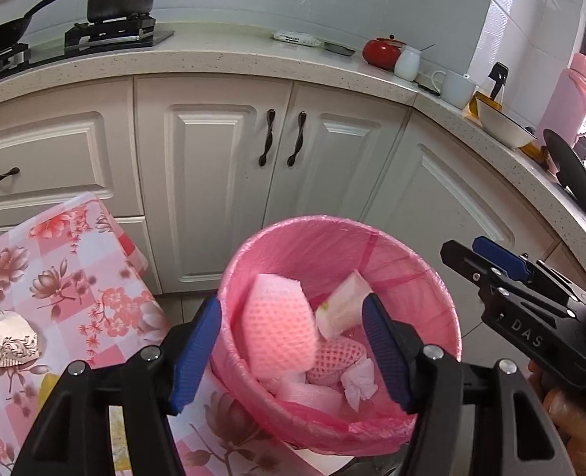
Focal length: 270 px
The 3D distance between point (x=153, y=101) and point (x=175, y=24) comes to 22.8 inches.
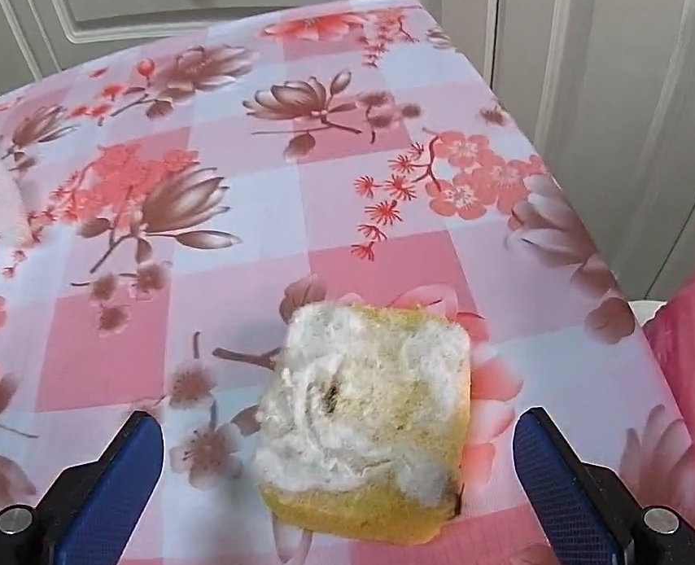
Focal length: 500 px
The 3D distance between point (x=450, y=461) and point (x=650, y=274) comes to 27.3 inches.
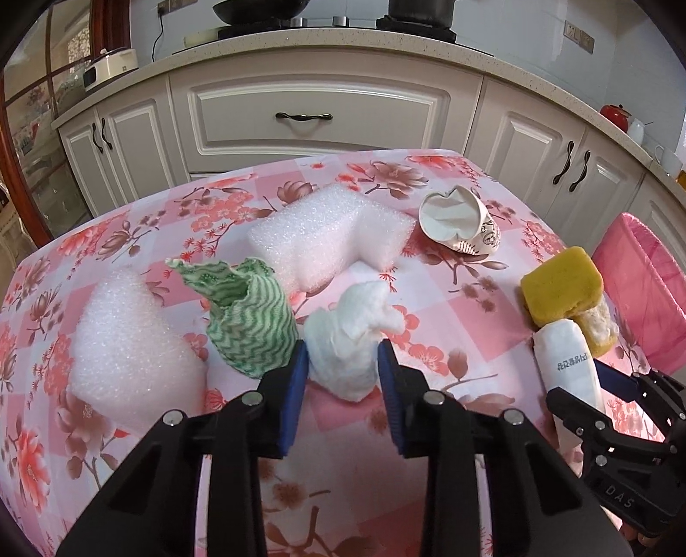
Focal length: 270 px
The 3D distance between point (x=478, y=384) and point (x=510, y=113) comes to 22.4 inches.
